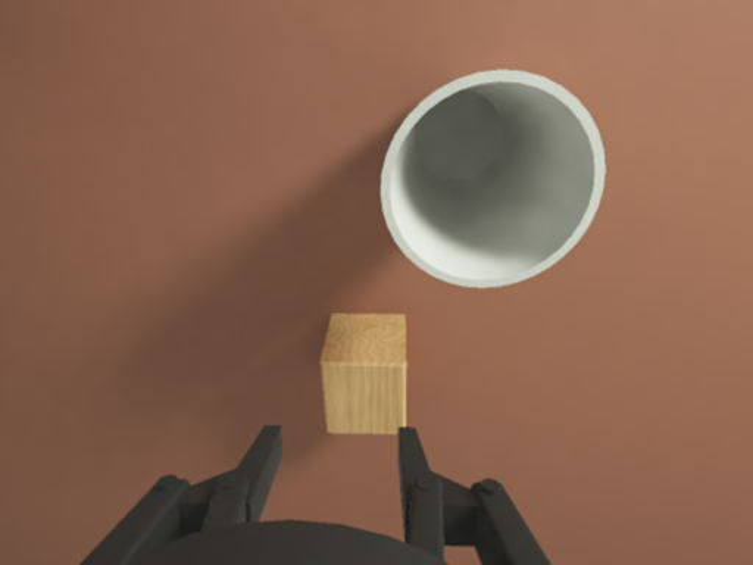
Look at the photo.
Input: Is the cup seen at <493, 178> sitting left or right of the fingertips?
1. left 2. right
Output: 2
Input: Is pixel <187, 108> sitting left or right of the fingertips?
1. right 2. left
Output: 2
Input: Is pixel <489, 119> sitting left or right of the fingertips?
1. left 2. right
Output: 2
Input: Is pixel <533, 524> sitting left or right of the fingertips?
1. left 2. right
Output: 2
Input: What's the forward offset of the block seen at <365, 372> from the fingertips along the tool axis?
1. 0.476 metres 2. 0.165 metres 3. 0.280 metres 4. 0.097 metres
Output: 4
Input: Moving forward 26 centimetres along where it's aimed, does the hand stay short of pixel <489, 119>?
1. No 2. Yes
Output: 1
